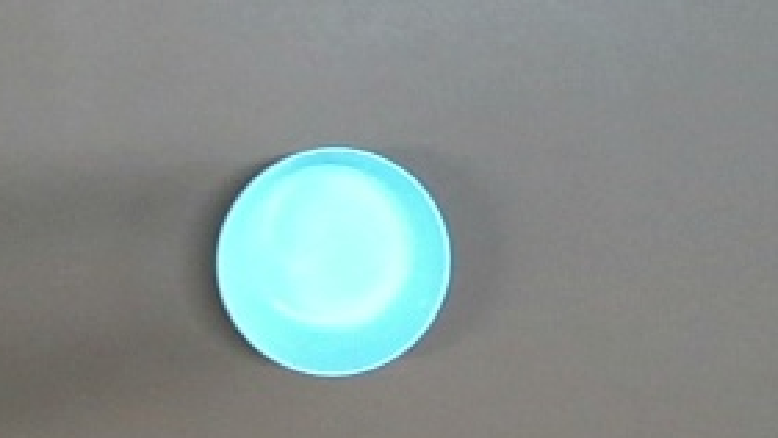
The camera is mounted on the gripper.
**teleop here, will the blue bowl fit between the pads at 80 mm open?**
No

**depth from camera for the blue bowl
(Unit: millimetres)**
591 mm

